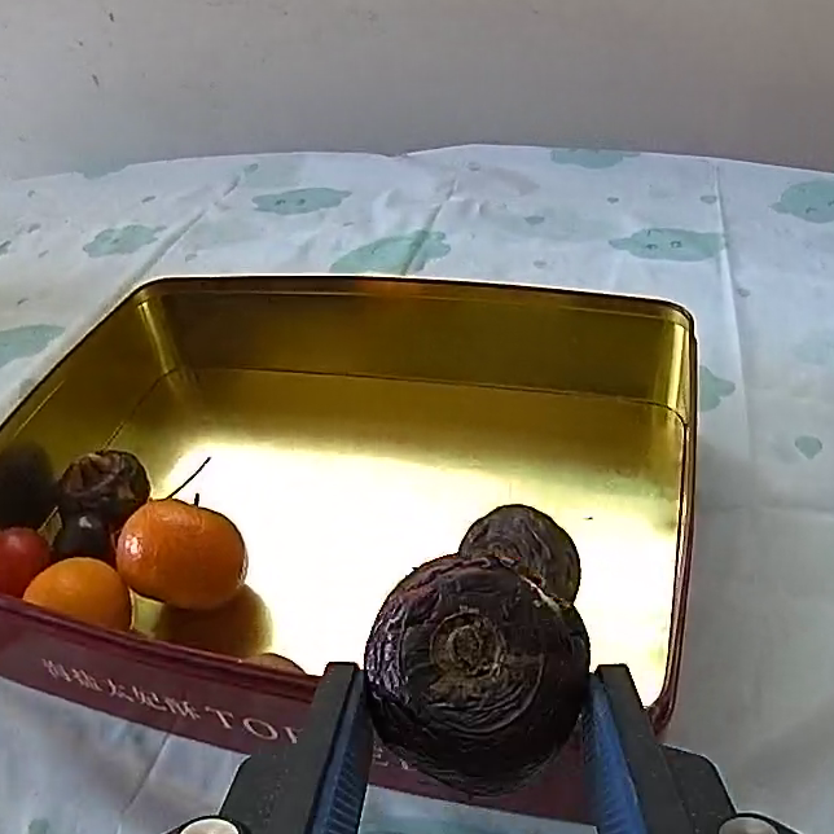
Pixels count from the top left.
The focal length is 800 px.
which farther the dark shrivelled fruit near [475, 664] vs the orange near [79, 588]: the orange
